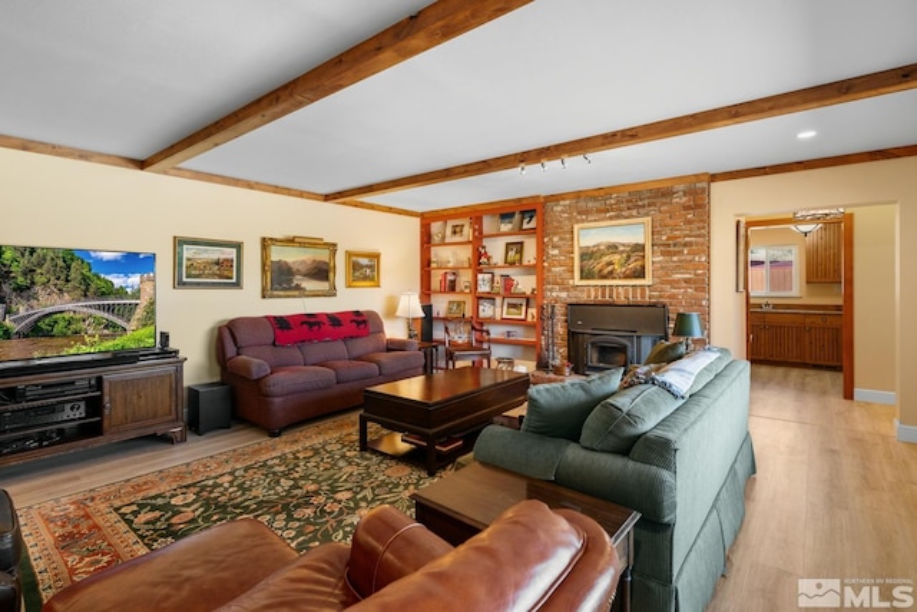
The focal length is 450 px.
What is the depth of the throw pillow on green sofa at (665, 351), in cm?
322.9
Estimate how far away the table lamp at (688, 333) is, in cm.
424.2
